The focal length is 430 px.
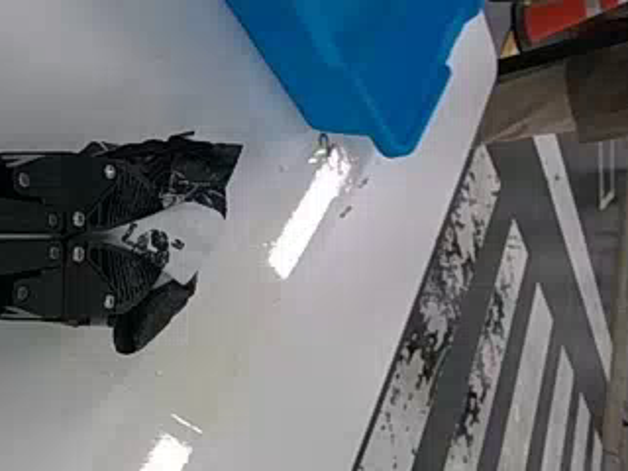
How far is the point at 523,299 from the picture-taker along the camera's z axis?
3116mm

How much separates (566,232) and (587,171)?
124.3cm

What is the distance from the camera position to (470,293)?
2.403 meters

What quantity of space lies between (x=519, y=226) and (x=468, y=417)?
4.669 feet

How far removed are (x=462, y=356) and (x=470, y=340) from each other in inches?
4.86

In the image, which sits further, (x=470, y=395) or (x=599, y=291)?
(x=599, y=291)

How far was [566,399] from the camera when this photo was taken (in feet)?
13.087

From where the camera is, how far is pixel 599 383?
5.166 meters

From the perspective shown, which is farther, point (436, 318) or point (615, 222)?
point (615, 222)

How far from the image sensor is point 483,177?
2.596m

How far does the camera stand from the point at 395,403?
1803mm

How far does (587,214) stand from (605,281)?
51.57 inches

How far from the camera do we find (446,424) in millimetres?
2157

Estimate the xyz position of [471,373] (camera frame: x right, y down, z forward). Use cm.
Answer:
(87.4, 77.1, 240.7)

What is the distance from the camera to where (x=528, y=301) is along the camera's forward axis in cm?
322.2

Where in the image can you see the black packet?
(201, 177)

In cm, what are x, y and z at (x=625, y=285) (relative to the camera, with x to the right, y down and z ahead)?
(449.1, 72.5, 633.4)

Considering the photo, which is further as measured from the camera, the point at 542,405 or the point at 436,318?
the point at 542,405
